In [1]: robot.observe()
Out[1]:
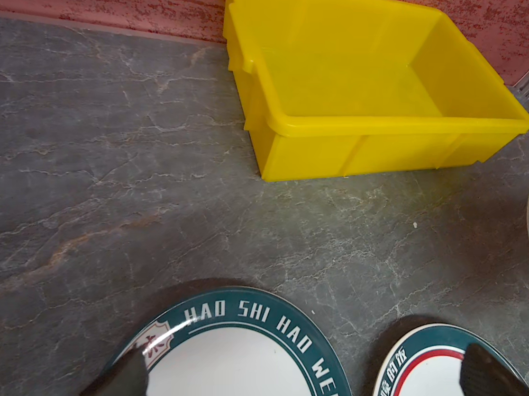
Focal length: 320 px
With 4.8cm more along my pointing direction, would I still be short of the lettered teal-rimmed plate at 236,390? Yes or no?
yes
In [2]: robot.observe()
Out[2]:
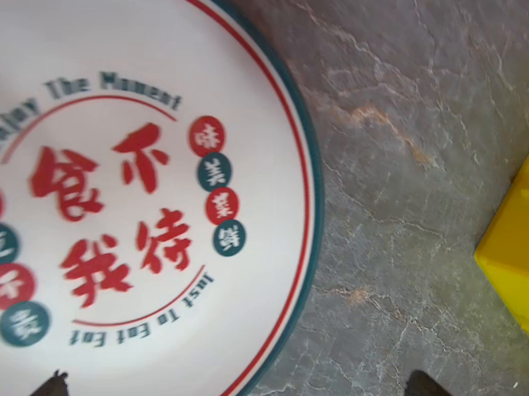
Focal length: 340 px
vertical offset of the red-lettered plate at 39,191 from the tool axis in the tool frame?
2.8cm up
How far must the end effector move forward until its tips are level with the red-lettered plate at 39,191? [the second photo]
6.3cm
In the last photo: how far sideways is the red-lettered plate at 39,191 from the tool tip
8.0cm left
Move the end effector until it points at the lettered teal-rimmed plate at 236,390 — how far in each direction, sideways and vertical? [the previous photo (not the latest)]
4.9cm left / 14.5cm down
